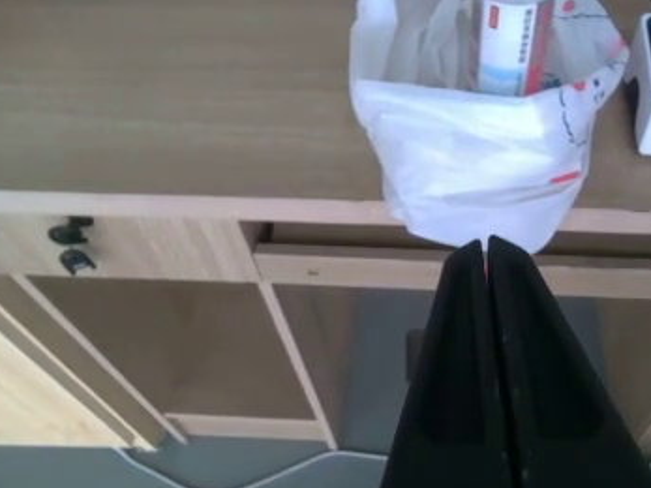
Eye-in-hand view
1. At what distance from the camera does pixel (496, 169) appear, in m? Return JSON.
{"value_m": 0.40}
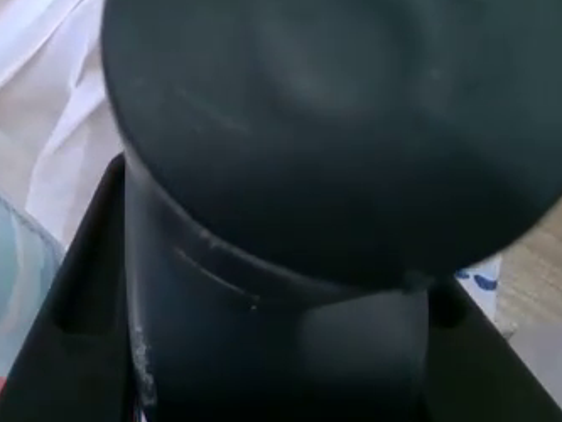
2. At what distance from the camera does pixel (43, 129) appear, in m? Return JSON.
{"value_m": 0.19}
